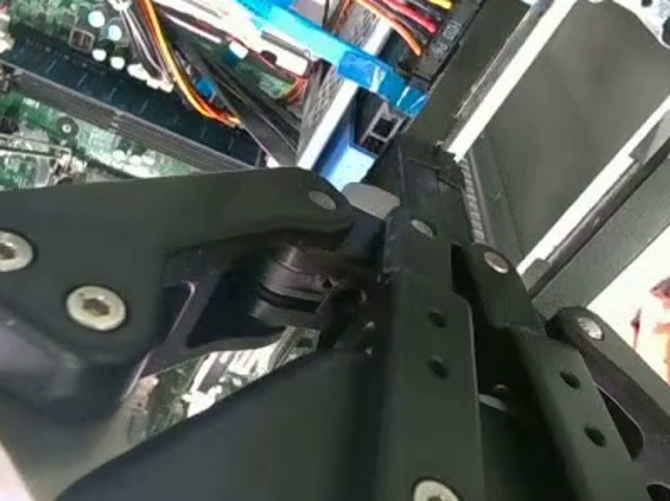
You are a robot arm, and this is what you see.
depth from camera for the spot at pixel <446, 260>
No need to be exact.
Answer:
about 12 cm
Depth to the spot at pixel <495, 447>, please. No need to be exact.
Answer:
about 8 cm
What's the 3D distance the spot at pixel <495, 447> to the spot at pixel <664, 447>? No need to be exact.
Answer:
about 3 cm
Could you work out the distance between the spot at pixel <446, 260> and the spot at pixel <43, 98>? No need to be exact.
Answer:
about 29 cm
Order the spot at pixel <664, 447> and the spot at pixel <382, 248> by distance to the camera: which is closest?
Answer:
the spot at pixel <664, 447>
Pick the farther one: the spot at pixel <335, 434> or the spot at pixel <417, 220>.
Answer:
the spot at pixel <417, 220>
So how far is the spot at pixel <382, 248> from the spot at pixel <335, 434>? No need to be exact.
Answer:
about 5 cm
If I'm looking through this camera, how far away is the spot at pixel <43, 98>? No need to be exact.
Answer:
about 35 cm
